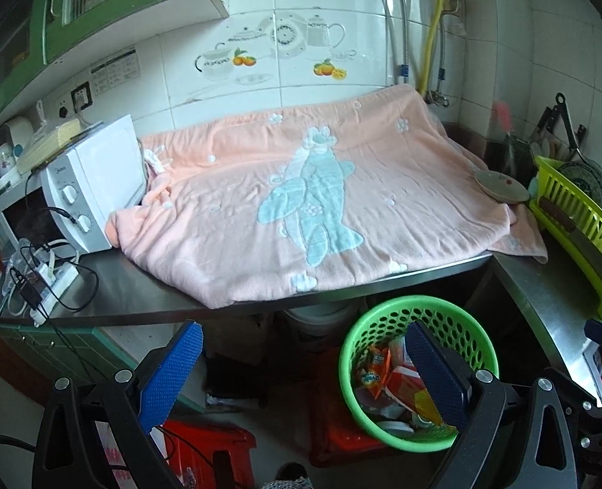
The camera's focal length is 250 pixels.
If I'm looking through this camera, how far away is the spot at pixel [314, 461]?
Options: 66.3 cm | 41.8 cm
66.3 cm
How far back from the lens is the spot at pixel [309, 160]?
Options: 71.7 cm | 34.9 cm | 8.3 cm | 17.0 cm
71.7 cm
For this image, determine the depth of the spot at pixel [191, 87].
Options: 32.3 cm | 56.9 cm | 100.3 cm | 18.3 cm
56.9 cm
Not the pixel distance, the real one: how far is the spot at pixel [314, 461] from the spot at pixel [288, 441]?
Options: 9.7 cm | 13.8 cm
13.8 cm
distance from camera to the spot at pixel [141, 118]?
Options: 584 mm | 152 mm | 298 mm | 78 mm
584 mm
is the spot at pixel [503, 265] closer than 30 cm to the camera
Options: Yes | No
No
